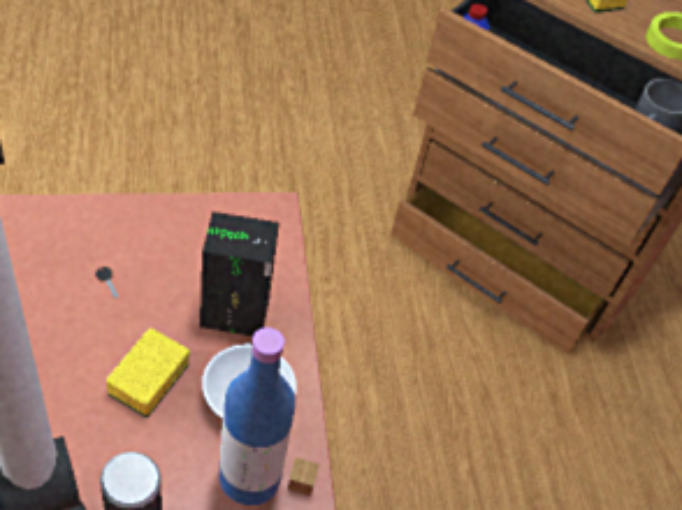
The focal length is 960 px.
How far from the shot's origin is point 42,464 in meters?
0.916

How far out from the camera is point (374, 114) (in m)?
2.671

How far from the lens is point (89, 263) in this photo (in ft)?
4.363

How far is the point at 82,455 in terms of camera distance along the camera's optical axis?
1148mm

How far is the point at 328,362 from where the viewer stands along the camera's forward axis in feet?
7.066

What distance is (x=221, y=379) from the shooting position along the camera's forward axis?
1.230 m

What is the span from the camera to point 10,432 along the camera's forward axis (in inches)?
34.23

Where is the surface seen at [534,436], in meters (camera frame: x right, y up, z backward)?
(0.402, -0.386, -2.112)

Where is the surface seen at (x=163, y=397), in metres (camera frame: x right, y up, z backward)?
(-0.227, -0.183, -1.211)

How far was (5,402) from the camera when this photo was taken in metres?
0.844

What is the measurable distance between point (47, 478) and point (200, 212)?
57.0 cm

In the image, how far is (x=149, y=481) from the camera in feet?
3.321

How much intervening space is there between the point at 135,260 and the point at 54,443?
0.445 meters

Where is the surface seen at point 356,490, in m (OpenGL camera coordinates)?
(0.028, -0.479, -1.973)
